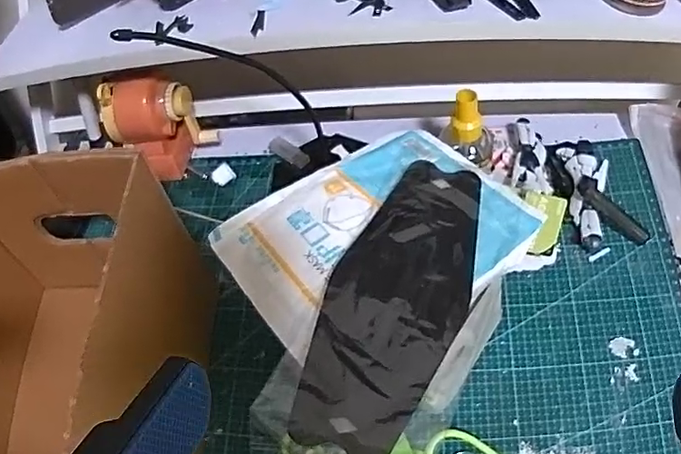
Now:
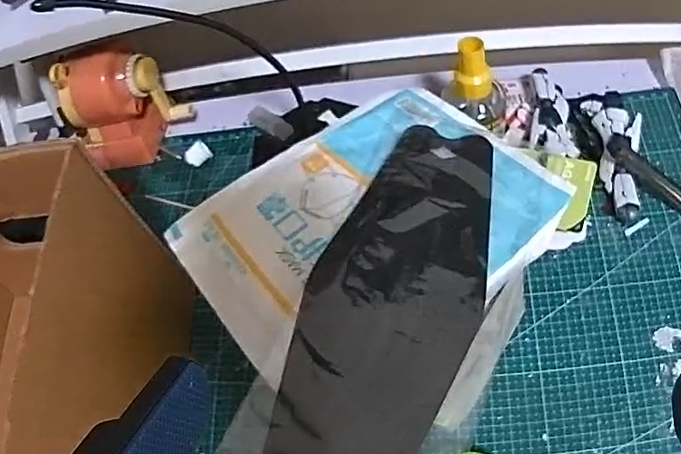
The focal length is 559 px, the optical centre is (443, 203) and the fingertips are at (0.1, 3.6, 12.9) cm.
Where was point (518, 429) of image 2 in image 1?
[493, 414]
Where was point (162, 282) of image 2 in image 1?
[197, 281]
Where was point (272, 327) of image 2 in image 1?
[299, 314]
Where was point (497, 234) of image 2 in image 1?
[482, 249]
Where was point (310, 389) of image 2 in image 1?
[327, 364]
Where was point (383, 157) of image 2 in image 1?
[392, 184]
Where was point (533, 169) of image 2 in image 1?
[514, 200]
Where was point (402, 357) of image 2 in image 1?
[402, 344]
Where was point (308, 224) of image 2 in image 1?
[329, 234]
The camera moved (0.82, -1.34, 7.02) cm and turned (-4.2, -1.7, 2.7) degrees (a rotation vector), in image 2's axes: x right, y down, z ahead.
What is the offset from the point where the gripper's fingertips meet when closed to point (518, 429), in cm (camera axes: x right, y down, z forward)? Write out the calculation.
In image 1: (493, 414)
Lens distortion: large, but it has little effect on this depth
With the camera's turn undone = (493, 414) rotated by (4.2, 1.7, -2.7) degrees = (517, 366)
Parallax in y = 366 − 429 = -63 px
Pixels from centre = 366 − 203 = 163 px
Depth = (focal length × move down − pixels from centre × move ahead) / parallax = (559 × (-1.34) − 163 × 7.02) / (-63) = (-749.06 − 1144.26) / (-63) = -1893.32 / (-63) = 30.1 cm
Right of the camera ≈ 4.3 cm
Down from the camera ≈ 12.9 cm
From the fingertips = (right, down, depth) − fingertips = (4.3, 12.9, 30.1) − (0.1, 3.6, 12.9) = (4.2, 9.3, 17.2) cm
Between the fingers? no
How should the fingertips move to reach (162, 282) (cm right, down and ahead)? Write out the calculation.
In image 1: (197, 281)
Lens distortion: too large to triangulate
Depth ≈ 30.7 cm
Right of the camera ≈ -17.1 cm
Down from the camera ≈ 4.8 cm
From the fingertips = (right, down, depth) − fingertips = (-17.1, 4.8, 30.7) − (0.1, 3.6, 12.9) = (-17.2, 1.2, 17.8) cm
Between the fingers? no
